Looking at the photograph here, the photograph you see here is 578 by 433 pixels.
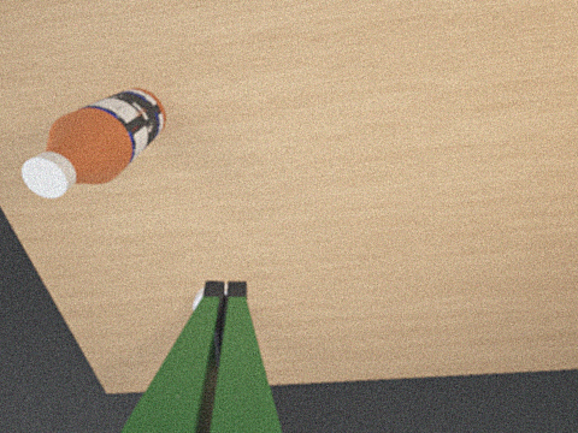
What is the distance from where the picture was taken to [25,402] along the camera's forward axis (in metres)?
1.85

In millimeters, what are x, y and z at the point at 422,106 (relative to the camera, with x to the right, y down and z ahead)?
(159, -135, 413)

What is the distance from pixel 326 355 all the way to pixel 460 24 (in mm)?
559

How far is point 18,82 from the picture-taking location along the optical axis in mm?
352

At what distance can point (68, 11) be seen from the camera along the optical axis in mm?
324

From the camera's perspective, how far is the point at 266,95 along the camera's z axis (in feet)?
1.27

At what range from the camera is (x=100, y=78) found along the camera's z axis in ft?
1.18

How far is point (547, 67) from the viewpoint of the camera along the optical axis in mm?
406

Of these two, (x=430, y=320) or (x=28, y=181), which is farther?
(x=430, y=320)

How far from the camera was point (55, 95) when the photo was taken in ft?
1.19

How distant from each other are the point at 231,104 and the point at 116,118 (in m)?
0.15

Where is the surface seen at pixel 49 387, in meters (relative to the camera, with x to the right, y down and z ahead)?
(-1.454, 1.041, 1.791)

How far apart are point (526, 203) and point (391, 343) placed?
0.32 m

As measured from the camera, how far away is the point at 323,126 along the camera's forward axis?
41.4 centimetres

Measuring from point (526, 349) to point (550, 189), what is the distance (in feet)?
1.14
